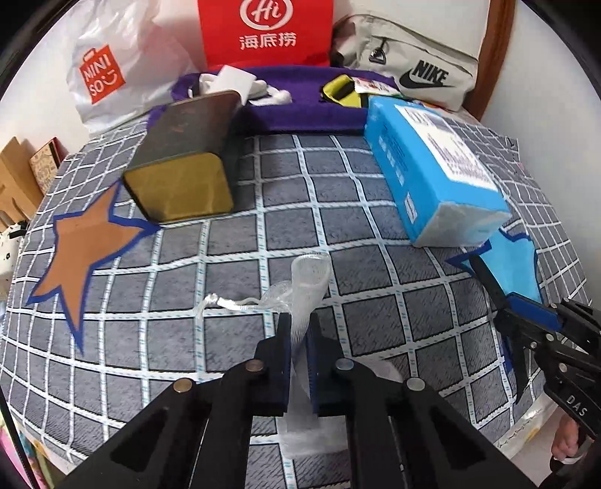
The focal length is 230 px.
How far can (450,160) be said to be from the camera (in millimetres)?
135

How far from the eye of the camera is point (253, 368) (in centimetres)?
7.8

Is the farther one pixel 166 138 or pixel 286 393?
pixel 166 138

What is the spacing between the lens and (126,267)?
0.482 feet

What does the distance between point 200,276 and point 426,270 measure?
0.526 ft

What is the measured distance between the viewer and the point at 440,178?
0.409 feet

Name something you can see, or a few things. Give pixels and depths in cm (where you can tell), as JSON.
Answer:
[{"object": "mesh sleeve", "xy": [308, 285]}, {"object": "tissue pack", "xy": [431, 165], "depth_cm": 13.1}, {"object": "checked cloth", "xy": [338, 180], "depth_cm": 19.3}]

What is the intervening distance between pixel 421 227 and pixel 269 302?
0.12 meters

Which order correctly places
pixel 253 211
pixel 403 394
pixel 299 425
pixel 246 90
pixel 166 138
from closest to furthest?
pixel 403 394, pixel 299 425, pixel 166 138, pixel 253 211, pixel 246 90

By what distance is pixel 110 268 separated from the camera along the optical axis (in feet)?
0.48

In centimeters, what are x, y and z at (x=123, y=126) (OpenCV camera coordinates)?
(-30.2, -23.6, 26.5)

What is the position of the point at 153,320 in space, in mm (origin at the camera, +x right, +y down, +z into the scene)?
(-95, 39, 128)

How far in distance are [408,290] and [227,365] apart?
0.413 ft

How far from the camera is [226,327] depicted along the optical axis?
0.428 ft

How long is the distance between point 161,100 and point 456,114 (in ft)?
1.95

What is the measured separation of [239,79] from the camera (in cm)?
22.4

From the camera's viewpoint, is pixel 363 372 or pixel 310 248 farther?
pixel 310 248

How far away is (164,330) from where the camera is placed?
125 mm
